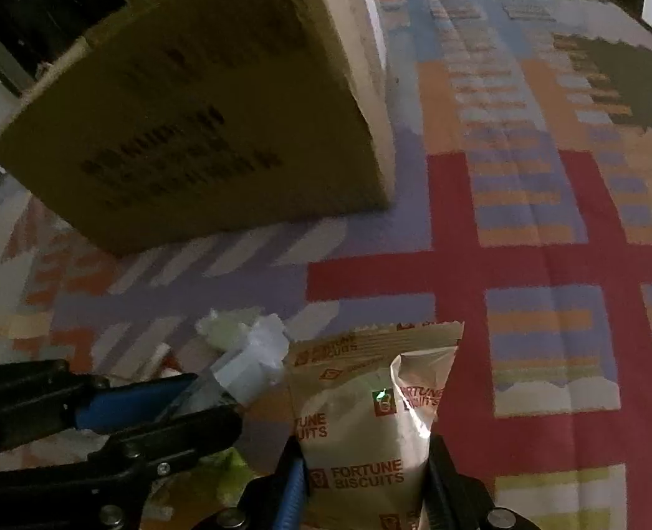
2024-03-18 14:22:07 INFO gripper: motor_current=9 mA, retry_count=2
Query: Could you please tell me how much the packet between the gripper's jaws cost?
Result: I'm sorry, but the photo doesn't show what the packet cost, so I can't tell.
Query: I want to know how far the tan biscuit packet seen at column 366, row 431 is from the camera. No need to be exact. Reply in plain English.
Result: From where the picture was taken, the tan biscuit packet seen at column 366, row 431 is about 9 centimetres away.
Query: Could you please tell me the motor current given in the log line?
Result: It is 9 mA.
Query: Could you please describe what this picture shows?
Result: The picture shows black gripper jaws around a pale packet printed with "Fortune Biscuits", with a cardboard box and some crumpled wrappers nearby on a colourful patterned cloth.
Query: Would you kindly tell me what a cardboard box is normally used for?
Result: A cardboard box is normally used for storing, packing or shipping things.
